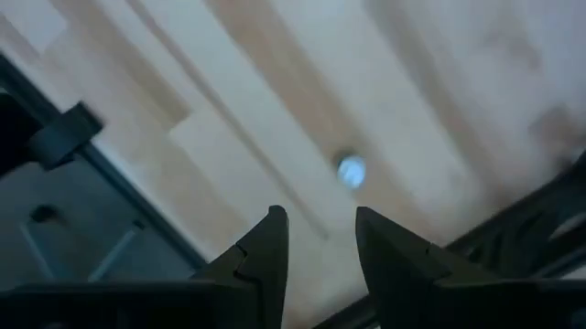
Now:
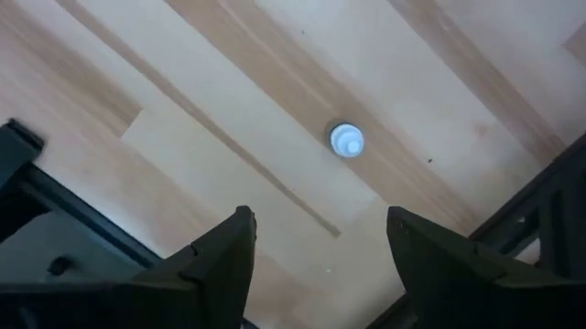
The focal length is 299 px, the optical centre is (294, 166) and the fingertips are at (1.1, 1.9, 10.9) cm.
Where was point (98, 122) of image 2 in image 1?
[152, 116]
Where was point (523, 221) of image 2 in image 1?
[471, 251]
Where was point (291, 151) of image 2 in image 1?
[305, 165]
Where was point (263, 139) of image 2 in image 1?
[284, 152]
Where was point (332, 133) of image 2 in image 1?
[342, 161]
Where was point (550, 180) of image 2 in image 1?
[495, 225]
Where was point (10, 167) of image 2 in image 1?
[70, 143]
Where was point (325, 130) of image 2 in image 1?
[335, 155]
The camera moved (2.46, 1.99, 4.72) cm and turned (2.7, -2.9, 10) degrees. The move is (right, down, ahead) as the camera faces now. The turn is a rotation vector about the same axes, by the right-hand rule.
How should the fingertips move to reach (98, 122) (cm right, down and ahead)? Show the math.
Same point in image 1: (152, 116)
Lens distortion: small
Without the rotation = (152, 116) rotated by (-2.7, 2.9, -10) degrees = (166, 155)
Parallax in x = 166 − 98 = 68 px
Pixels from centre = 166 − 294 = -128 px
Depth = (focal length × move right − pixels from centre × move ahead) / parallax = (299 × 2.46 − (-128) × 4.72) / 68 = (735.54 − (-604.16)) / 68 = 1339.7 / 68 = 19.7 cm
Right of the camera ≈ -13.1 cm
Down from the camera ≈ -3.0 cm
From the fingertips = (right, down, depth) − fingertips = (-13.1, -3.0, 19.7) − (1.1, 1.9, 10.9) = (-14.2, -4.9, 8.8) cm
Between the fingers? no
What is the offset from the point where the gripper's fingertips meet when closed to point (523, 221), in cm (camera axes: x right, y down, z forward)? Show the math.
Same point in image 1: (471, 251)
Lens distortion: small
Without the rotation = (471, 251) rotated by (-2.7, 2.9, -10) degrees = (509, 234)
Parallax in x = 509 − 523 = -14 px
Pixels from centre = 509 − 294 = 215 px
Depth = (focal length × move right − pixels from centre × move ahead) / parallax = (299 × 2.46 − 215 × 4.72) / (-14) = (735.54 − 1014.8) / (-14) = -279.26 / (-14) = 19.9 cm
Right of the camera ≈ 15.4 cm
Down from the camera ≈ 3.8 cm
From the fingertips = (right, down, depth) − fingertips = (15.4, 3.8, 19.9) − (1.1, 1.9, 10.9) = (14.3, 1.9, 9.0) cm
Between the fingers? no
